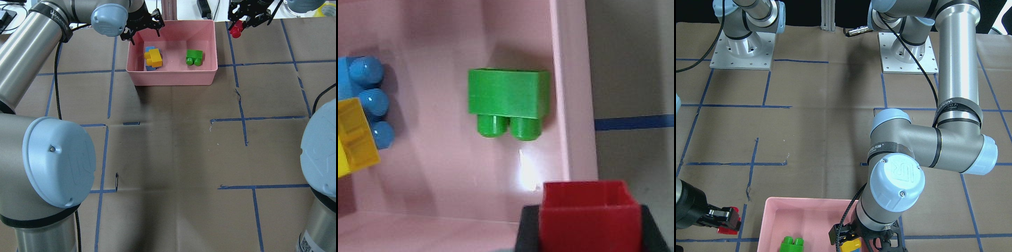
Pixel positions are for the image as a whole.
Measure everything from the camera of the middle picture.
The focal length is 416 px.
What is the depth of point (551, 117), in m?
0.361
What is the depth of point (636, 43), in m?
0.335
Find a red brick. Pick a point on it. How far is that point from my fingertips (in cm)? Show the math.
Where the fingertips would meet: at (584, 230), depth ≈ 16.0 cm
Red brick: at (588, 227), depth ≈ 13.0 cm
Forward = object depth − fingertip depth = 13.0 − 16.0 = -3.0 cm
Right of the fingertips ≈ -0.1 cm
Down from the fingertips ≈ -1.2 cm
Straight-line distance = √(forward² + right² + down²) = √((-3.0)² + (-0.1)² + (-1.2)²) = 3.2 cm
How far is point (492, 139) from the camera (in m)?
0.382
